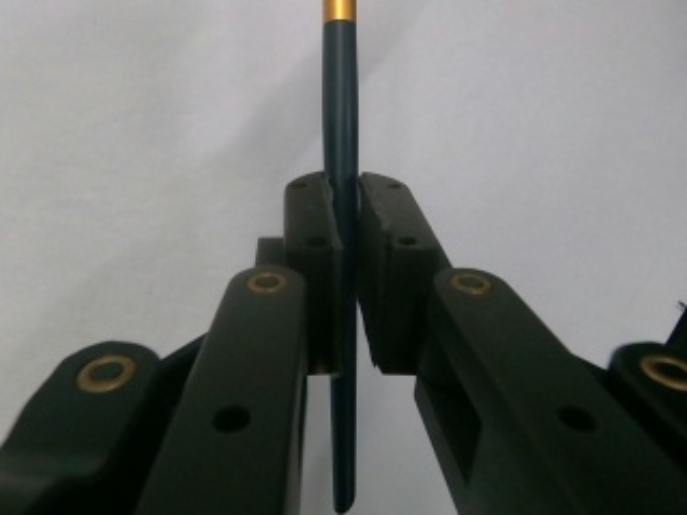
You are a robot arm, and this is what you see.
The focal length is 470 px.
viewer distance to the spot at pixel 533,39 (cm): 18.8
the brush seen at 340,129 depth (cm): 9.5
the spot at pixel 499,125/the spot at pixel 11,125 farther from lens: spot at pixel 499,125
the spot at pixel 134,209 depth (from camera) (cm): 14.3
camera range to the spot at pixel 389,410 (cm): 14.8
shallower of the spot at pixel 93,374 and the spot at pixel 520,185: spot at pixel 93,374
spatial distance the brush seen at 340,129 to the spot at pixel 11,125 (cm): 11.4
